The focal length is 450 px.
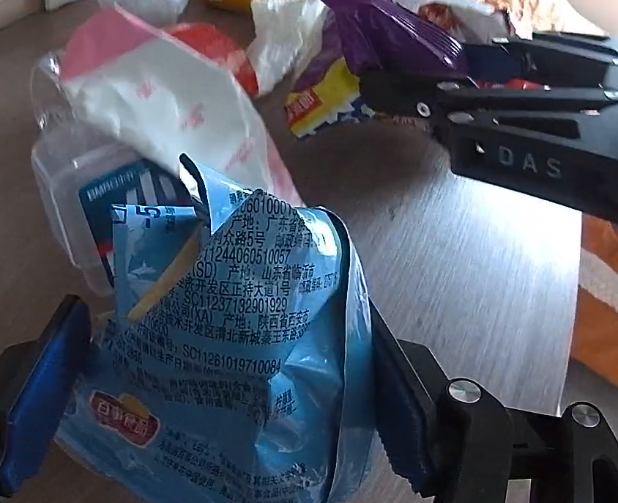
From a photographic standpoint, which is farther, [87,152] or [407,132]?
[407,132]

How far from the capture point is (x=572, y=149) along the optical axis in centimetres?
10.5

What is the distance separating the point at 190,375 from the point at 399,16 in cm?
15.8

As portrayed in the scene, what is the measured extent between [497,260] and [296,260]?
0.174m

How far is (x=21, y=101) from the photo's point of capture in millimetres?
213

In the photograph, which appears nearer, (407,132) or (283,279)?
(283,279)

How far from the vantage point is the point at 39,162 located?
12.9 cm

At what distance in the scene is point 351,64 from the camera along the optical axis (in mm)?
177

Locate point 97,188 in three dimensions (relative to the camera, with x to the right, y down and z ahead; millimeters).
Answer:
(-67, -19, 131)

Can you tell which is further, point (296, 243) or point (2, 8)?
point (2, 8)

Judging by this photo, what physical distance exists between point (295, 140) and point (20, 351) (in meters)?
0.193

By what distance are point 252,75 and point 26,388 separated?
0.641 ft

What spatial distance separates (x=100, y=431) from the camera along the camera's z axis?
0.096m

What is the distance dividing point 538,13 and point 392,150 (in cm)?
161.3

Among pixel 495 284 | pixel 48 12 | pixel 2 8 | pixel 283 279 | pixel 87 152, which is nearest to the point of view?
pixel 283 279

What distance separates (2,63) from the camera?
230mm

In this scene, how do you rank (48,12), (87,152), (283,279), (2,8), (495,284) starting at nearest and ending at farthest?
(283,279), (87,152), (495,284), (2,8), (48,12)

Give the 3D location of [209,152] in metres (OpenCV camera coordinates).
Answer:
(-0.033, -0.034, 0.148)

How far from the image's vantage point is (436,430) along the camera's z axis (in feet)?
0.256

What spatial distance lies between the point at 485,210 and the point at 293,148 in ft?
0.388

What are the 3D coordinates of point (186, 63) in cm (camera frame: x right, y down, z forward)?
(-4.4, -6.9, 15.2)

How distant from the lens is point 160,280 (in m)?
0.097

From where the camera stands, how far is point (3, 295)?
149mm
